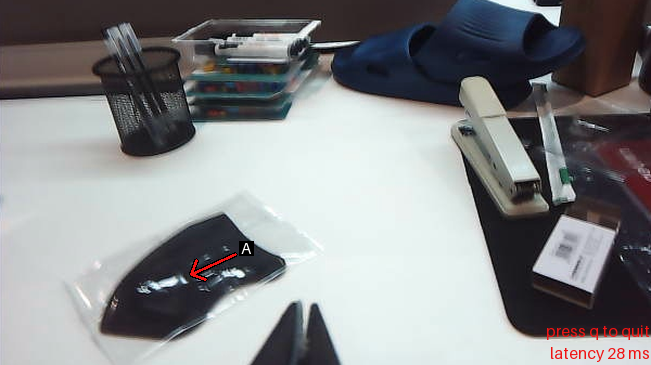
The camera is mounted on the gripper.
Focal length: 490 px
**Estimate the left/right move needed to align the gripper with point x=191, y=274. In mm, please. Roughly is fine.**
Maybe 114 millimeters left.

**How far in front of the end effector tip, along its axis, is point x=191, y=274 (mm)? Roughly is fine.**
Something like 195 millimeters.

